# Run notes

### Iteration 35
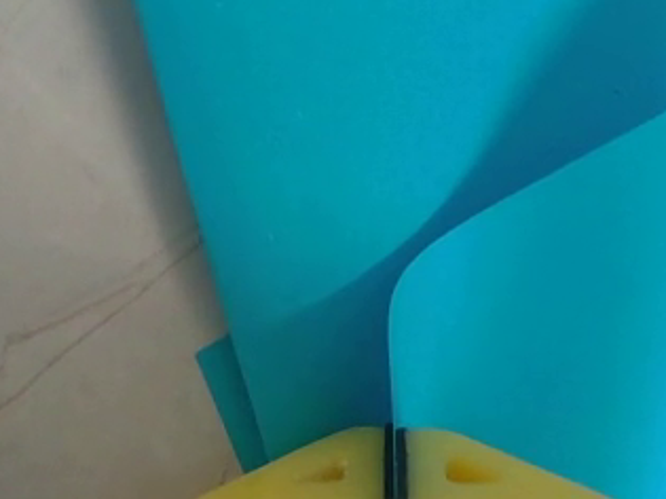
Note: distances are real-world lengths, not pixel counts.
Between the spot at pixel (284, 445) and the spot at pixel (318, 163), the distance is 30 millimeters.

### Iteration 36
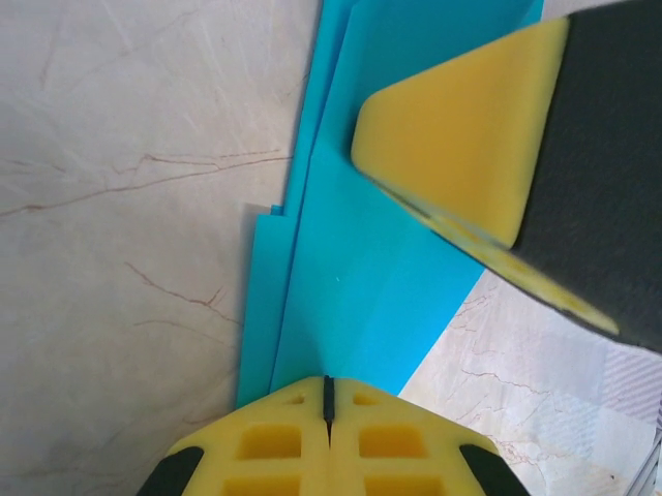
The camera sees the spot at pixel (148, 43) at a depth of 62 millimeters.
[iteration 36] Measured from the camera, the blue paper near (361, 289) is 99 millimeters away.
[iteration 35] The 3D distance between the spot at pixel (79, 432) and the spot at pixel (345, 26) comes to 50 millimeters.
